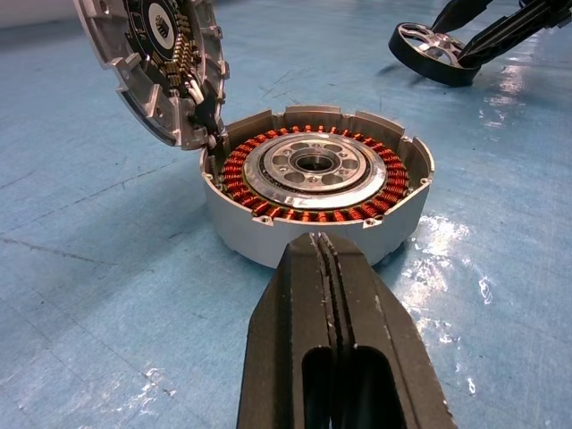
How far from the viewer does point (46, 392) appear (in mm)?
104

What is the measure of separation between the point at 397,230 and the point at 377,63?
0.953 feet

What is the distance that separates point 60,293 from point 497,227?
0.185 m

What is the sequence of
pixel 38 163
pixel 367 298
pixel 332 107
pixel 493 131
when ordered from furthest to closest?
pixel 493 131 → pixel 38 163 → pixel 332 107 → pixel 367 298

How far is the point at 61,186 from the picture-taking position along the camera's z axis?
187 mm

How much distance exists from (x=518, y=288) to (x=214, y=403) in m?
0.117

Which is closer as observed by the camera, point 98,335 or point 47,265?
point 98,335

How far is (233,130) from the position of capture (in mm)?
171

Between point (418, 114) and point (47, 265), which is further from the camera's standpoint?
point (418, 114)

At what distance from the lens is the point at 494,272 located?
0.139 m

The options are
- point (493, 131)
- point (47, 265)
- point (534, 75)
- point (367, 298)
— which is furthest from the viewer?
point (534, 75)

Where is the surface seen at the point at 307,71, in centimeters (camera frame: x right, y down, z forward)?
(2.0, -14.4, 34.1)

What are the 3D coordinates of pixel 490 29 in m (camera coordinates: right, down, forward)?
(0.164, -0.152, 0.280)

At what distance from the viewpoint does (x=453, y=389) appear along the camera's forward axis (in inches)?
4.08

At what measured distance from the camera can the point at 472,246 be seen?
0.151 metres

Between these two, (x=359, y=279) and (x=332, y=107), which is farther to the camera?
(x=332, y=107)

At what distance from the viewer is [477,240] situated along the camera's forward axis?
15.4cm

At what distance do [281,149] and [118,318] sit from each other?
0.314ft

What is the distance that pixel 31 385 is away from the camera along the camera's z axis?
0.106 meters

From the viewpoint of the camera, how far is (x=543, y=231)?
15.9 centimetres

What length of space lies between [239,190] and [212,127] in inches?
1.42

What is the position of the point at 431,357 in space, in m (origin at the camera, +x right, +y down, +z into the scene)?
(0.046, 0.044, 0.112)

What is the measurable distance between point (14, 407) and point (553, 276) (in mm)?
189
